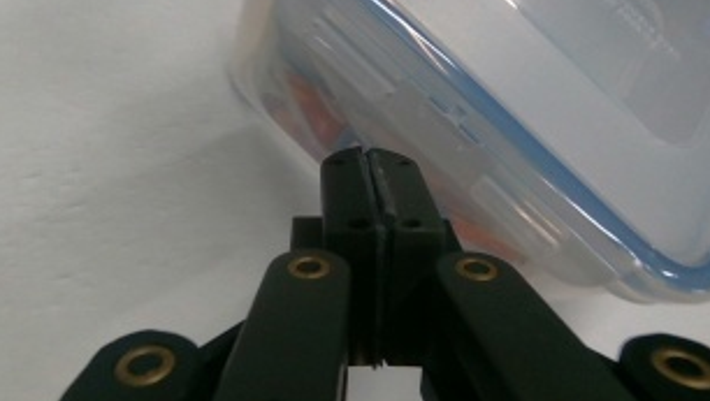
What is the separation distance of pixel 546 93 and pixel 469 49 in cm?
3.5

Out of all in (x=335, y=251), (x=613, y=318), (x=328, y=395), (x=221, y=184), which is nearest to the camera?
(x=328, y=395)

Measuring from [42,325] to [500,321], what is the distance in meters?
0.100

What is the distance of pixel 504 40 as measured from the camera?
0.649 feet

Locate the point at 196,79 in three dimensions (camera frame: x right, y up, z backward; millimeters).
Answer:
(-46, 35, -144)

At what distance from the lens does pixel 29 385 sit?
4.15 inches

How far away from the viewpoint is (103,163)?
127 mm

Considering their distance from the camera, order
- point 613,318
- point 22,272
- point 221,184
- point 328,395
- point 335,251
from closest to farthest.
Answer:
point 328,395 → point 335,251 → point 22,272 → point 221,184 → point 613,318

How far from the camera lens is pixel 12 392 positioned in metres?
0.104

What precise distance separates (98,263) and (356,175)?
0.068 meters

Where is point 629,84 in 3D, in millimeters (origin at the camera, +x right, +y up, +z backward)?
(116, 49, -218)

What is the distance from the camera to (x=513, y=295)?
73 millimetres

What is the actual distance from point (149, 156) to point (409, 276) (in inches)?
3.30

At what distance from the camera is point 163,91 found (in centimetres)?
14.0

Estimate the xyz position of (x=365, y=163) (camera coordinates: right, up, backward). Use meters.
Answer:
(0.002, 0.008, -0.109)

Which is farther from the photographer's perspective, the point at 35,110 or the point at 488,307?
the point at 35,110

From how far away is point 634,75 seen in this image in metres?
0.221

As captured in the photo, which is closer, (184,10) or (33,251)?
(33,251)

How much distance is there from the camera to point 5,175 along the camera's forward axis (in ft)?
0.385

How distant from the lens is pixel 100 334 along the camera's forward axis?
0.114 metres

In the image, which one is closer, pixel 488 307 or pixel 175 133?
pixel 488 307

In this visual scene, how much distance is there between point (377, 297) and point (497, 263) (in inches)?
0.80
